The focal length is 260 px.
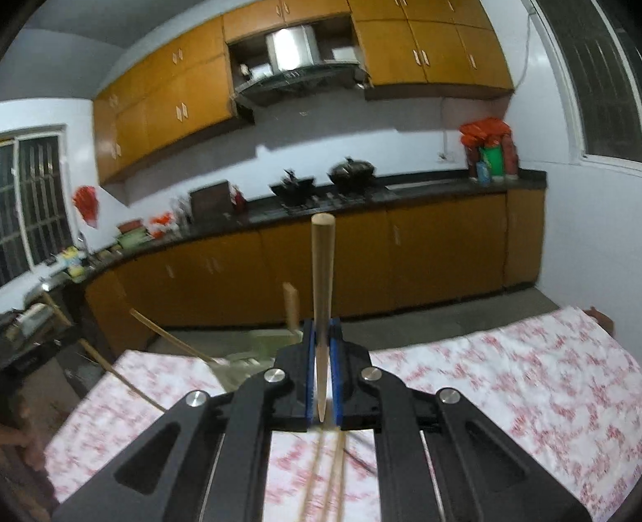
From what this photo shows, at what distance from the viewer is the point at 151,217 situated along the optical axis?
84.00 inches

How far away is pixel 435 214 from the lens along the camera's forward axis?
4.392 feet

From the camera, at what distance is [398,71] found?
123.5 centimetres

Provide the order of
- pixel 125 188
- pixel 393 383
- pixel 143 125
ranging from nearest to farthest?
pixel 393 383
pixel 143 125
pixel 125 188

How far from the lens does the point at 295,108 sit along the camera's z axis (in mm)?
1717

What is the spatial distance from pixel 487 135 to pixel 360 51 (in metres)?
1.075

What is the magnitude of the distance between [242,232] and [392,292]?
99.3cm

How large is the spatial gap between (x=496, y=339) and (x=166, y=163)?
8.568 feet

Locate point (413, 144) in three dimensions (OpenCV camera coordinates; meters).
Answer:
(0.709, -0.894, 1.719)

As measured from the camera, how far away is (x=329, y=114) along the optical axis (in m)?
1.712

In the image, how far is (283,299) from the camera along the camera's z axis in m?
1.612

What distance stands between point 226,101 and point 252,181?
0.711 meters

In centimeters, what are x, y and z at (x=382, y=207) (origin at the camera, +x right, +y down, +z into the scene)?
(34.0, -29.6, 136.3)

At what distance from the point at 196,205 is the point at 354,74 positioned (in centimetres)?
163.4

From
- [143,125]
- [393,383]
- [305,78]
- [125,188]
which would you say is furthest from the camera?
[125,188]

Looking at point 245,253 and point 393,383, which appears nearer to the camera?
point 393,383

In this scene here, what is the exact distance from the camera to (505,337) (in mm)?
397

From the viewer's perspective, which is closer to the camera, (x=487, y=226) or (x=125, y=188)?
(x=487, y=226)

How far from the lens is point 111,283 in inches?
54.23

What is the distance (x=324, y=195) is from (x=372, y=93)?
0.824 meters

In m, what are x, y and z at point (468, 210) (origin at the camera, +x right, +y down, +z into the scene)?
(0.869, -0.302, 1.301)

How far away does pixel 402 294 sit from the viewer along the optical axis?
152.5 centimetres

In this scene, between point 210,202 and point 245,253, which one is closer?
point 245,253
